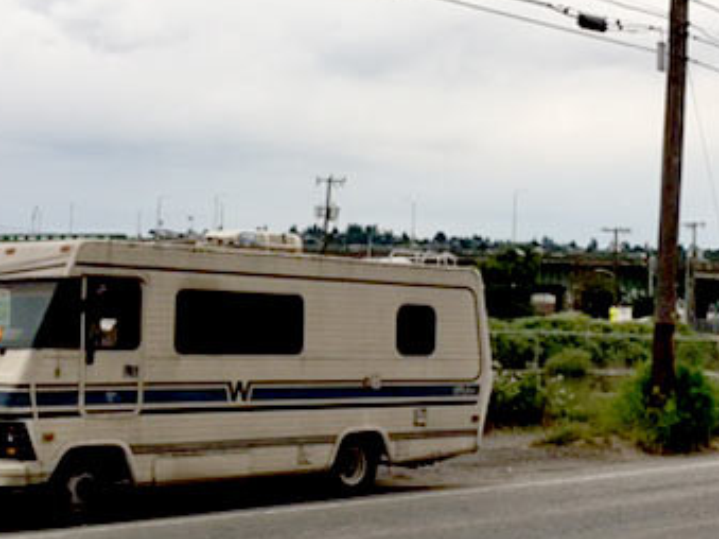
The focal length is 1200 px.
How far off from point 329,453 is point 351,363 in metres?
1.01

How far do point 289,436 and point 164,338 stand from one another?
186 centimetres

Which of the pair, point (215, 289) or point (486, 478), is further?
point (486, 478)

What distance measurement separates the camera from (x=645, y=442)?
1902 cm

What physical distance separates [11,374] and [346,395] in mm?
3825

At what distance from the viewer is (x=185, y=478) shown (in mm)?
12165

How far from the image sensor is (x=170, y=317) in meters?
12.1

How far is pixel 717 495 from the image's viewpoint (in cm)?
1337

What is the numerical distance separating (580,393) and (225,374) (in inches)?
393

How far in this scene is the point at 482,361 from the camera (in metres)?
15.0

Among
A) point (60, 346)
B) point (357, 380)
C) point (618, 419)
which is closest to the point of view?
point (60, 346)

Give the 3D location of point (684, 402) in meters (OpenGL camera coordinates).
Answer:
(5.34, -2.19, -19.43)

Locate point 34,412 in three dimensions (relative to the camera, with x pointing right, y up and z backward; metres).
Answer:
(-2.88, -1.28, -11.08)

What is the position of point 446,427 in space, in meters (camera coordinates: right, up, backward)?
(1.05, -1.91, -14.47)

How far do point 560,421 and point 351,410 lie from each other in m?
7.74

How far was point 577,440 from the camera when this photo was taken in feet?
62.1

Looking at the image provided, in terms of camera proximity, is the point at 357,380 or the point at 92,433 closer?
the point at 92,433

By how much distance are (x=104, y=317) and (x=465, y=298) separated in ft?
16.0

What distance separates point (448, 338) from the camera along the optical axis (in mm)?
14587

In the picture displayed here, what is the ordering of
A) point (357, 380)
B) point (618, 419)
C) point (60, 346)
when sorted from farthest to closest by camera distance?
point (618, 419) > point (357, 380) > point (60, 346)

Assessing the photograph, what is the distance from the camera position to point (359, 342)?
44.7ft

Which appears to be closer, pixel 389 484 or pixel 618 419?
pixel 389 484

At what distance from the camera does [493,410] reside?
20203 millimetres
